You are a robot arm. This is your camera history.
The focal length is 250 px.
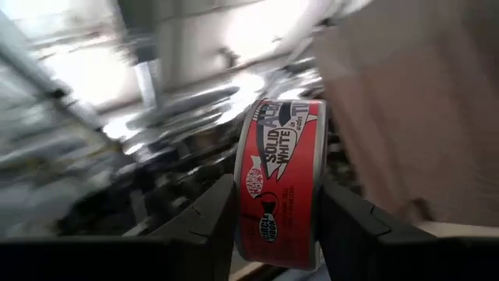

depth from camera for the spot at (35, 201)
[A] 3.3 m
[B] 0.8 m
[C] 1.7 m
A
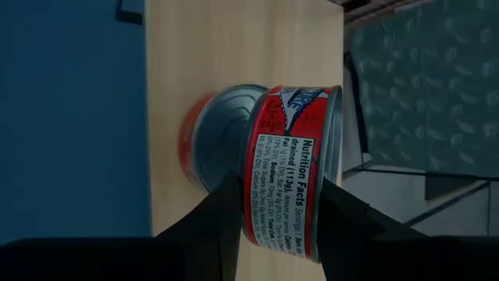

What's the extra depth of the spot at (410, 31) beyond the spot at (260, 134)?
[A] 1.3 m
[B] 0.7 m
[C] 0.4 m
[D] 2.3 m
A
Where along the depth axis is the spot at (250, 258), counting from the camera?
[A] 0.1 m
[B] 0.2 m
B
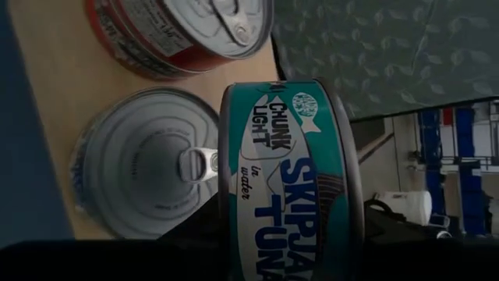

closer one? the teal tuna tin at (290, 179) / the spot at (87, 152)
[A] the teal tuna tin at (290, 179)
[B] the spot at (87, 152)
A
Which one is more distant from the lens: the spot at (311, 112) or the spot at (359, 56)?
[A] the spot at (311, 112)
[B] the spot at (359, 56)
B
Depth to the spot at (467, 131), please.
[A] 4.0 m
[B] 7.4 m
A
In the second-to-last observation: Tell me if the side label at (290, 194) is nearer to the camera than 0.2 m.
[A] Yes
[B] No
A
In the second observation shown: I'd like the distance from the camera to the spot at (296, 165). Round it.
0.1 m
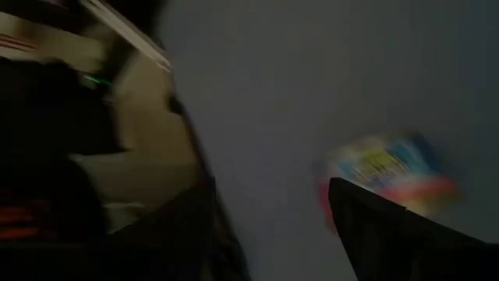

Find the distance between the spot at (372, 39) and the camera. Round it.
0.2 m
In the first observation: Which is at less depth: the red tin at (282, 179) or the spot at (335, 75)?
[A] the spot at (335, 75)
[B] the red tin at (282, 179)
B
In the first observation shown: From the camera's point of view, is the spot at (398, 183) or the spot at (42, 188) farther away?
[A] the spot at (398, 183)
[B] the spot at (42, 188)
B
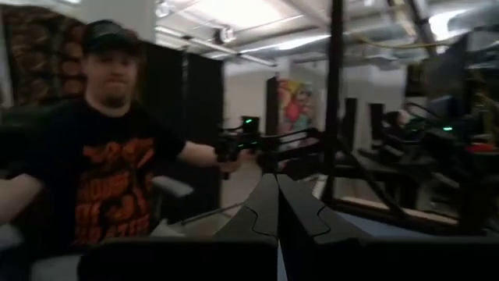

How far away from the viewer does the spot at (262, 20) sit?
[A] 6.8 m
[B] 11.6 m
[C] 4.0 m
C
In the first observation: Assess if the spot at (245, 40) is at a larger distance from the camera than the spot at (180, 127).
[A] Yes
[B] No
B
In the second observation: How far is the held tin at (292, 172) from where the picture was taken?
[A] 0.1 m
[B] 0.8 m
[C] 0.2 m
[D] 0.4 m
A
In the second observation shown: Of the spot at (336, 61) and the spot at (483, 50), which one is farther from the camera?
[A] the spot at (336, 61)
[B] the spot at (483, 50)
B
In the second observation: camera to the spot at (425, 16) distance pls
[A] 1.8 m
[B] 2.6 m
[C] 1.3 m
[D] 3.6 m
C
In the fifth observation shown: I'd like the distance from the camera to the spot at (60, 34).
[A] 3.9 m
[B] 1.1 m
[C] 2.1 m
B
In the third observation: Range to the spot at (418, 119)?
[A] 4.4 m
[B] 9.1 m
A
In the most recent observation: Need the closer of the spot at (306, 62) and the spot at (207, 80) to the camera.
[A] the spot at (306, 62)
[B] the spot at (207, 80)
B
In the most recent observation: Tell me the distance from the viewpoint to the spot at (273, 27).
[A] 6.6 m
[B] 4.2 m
B
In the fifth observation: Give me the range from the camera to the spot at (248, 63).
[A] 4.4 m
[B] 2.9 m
A
